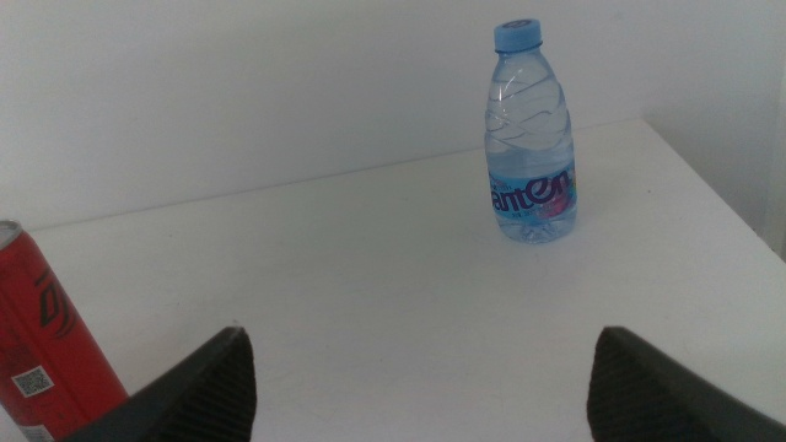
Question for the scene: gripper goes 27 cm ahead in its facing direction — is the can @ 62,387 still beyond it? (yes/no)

No.

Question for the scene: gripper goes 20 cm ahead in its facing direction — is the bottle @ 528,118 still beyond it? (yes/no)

Yes.

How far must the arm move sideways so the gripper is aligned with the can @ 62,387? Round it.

Should be 18 cm left.

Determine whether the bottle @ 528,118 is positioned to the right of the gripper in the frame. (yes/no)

Yes.

